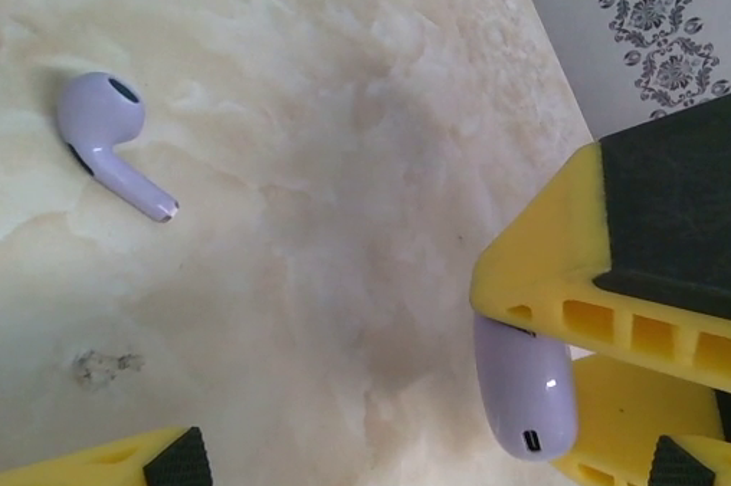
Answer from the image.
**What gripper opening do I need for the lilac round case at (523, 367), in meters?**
0.020 m

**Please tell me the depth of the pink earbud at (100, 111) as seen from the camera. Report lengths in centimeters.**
11.1 cm

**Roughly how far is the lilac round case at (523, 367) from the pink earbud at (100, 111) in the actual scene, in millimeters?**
100 mm

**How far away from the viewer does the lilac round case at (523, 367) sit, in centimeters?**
11.9 cm

